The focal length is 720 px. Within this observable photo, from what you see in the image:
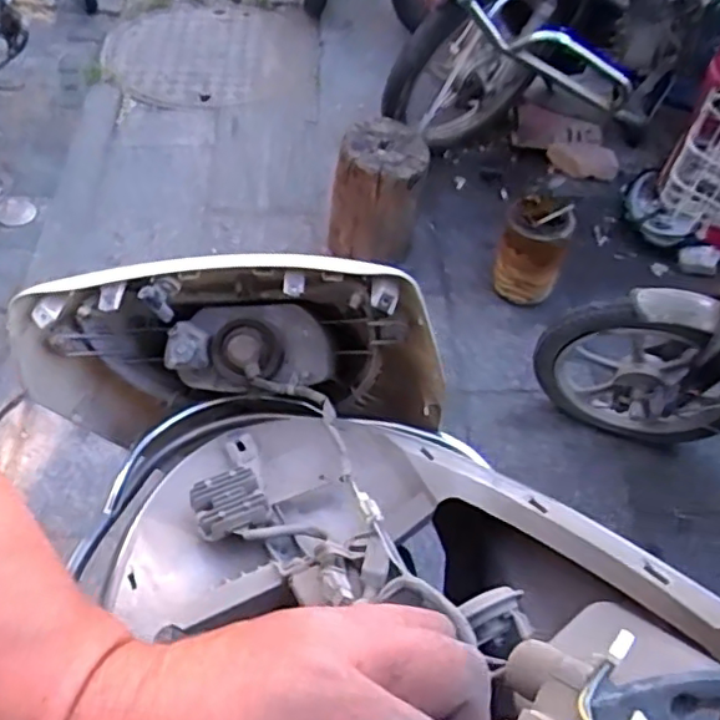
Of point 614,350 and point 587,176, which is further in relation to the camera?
point 587,176

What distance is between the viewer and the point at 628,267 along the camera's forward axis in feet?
6.321

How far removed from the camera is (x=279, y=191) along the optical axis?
2.007 m

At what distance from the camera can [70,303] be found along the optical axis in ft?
2.429

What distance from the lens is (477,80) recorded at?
1931 millimetres

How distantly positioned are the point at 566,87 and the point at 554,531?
178.1 cm

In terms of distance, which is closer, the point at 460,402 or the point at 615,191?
the point at 460,402

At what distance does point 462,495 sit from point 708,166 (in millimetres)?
681

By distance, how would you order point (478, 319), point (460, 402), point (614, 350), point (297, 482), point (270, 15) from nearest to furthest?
point (297, 482) → point (614, 350) → point (460, 402) → point (478, 319) → point (270, 15)

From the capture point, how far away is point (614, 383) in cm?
140.3

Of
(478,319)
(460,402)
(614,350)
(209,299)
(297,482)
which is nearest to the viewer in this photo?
(297,482)

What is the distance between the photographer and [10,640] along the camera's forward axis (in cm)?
22.2

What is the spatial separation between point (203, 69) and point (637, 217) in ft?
5.072

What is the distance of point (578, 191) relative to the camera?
2057 millimetres

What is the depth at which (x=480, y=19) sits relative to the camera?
1.641m

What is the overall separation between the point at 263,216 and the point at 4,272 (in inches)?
25.78

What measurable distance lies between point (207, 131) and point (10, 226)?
26.05 inches

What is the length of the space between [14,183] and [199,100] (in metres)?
0.649

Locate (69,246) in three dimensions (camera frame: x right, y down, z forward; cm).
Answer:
(-72.2, -28.3, 177.9)

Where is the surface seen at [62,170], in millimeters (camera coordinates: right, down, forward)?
(-808, -516, 1947)

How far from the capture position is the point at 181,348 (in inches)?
30.67

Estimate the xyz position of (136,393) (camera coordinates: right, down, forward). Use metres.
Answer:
(-0.264, 0.039, 0.847)

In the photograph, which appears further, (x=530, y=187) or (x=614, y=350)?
(x=530, y=187)
